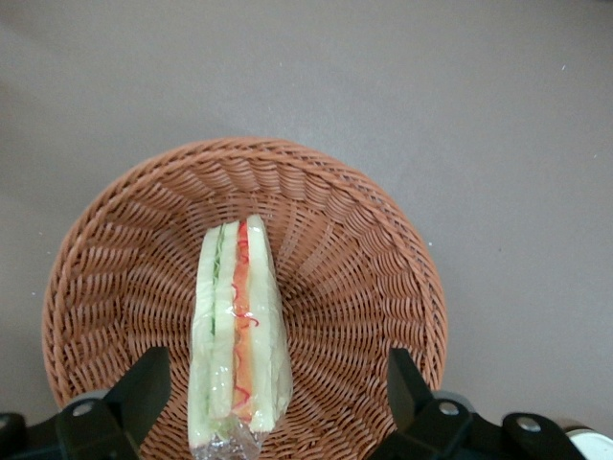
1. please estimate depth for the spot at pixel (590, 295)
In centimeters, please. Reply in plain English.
From the viewpoint of this photo, the spot at pixel (590, 295) is 32.9 cm away.
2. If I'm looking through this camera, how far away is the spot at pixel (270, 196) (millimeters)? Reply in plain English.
The spot at pixel (270, 196) is at a depth of 303 mm.
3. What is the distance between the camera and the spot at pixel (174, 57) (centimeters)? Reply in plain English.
The distance between the lens and the spot at pixel (174, 57) is 30.1 cm.
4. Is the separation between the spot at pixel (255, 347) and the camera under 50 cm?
Yes
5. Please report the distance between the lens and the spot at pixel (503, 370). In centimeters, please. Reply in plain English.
From where the picture was taken, the spot at pixel (503, 370) is about 33.4 cm away.
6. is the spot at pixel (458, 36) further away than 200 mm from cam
Yes
